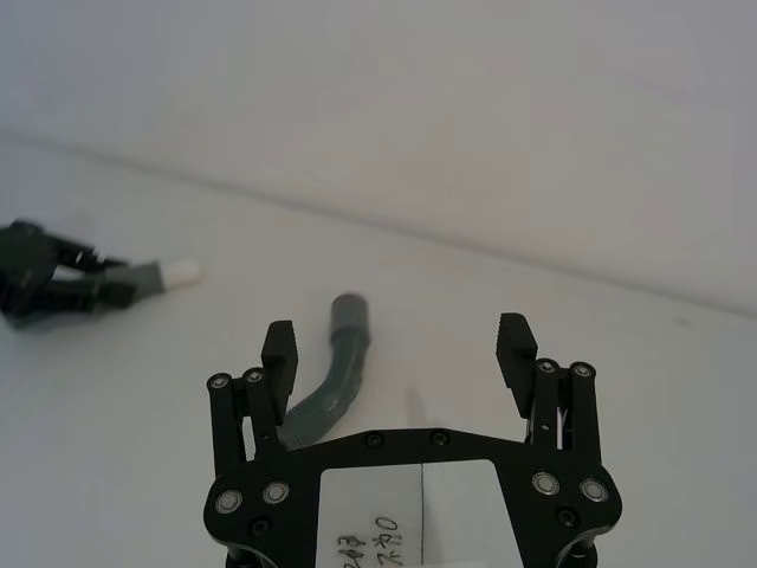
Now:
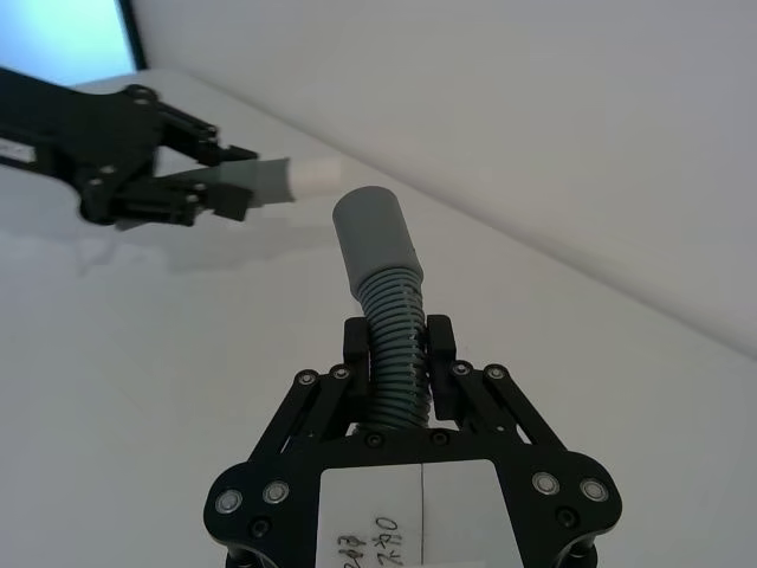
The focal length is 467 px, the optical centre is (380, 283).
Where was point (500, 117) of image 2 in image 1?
[315, 127]
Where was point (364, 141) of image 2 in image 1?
[203, 166]
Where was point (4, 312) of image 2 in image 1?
out of view
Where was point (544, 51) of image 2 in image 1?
[336, 73]
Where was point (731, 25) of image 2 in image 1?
[446, 47]
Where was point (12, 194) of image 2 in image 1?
out of view
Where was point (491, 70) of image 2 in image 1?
[299, 91]
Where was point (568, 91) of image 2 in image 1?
[359, 100]
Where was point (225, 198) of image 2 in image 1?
moved
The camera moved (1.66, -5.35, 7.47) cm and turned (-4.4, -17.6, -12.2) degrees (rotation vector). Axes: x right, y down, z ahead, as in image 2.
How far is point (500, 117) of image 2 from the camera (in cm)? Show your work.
Same point in image 1: (315, 127)
Lens distortion: small
Without the rotation = (315, 127) rotated by (4.4, 17.6, 12.2) degrees = (499, 88)
Shift in y = 88 - 117 = -29 px
Pixels from centre = 88 - 283 = -195 px
Depth = (focal length * move down - pixels from centre * move ahead) / shift = (467 * (-5.35) - (-195) * 7.47) / (-29) = (-2498.45 - (-1456.65)) / (-29) = -1041.8 / (-29) = 35.9 cm
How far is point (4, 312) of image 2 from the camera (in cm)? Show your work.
Same point in image 1: out of view, so can't triangulate
Estimated depth ~ 31.6 cm
